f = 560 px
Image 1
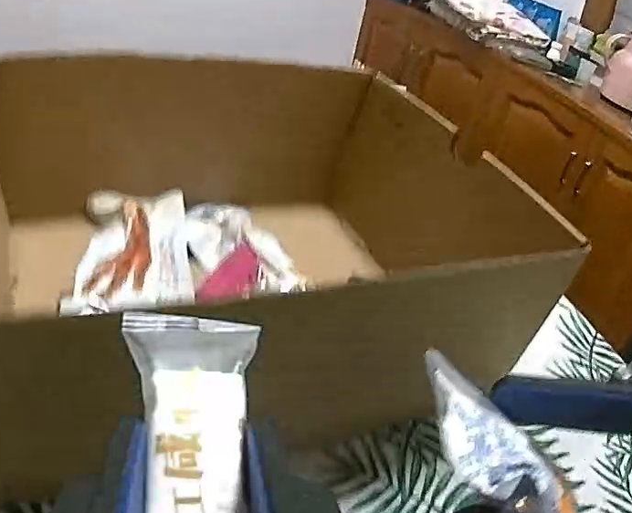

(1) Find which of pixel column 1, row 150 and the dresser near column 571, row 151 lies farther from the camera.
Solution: The dresser near column 571, row 151.
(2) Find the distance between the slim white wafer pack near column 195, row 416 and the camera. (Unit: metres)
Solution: About 0.116m.
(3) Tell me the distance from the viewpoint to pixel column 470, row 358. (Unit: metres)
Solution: About 0.295m.
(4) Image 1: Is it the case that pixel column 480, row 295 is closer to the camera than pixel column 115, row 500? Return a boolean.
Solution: False
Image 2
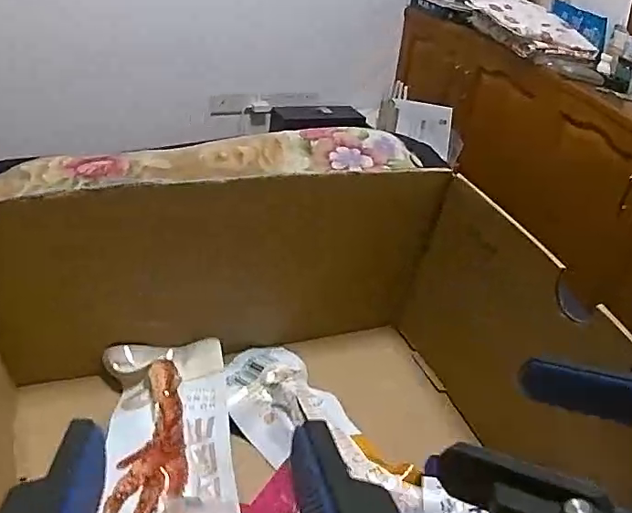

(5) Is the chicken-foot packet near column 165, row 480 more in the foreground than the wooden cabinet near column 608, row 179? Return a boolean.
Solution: True
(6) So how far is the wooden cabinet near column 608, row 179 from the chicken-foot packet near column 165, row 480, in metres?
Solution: About 1.497m.
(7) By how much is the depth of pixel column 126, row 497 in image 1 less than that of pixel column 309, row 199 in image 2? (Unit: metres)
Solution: 0.230m.
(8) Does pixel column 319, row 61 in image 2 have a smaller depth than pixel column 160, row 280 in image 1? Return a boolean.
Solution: False
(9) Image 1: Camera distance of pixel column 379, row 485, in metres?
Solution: About 0.278m.
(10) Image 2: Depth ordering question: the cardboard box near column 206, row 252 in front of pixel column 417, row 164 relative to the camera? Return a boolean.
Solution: True
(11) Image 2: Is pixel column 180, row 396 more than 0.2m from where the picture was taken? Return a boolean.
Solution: True
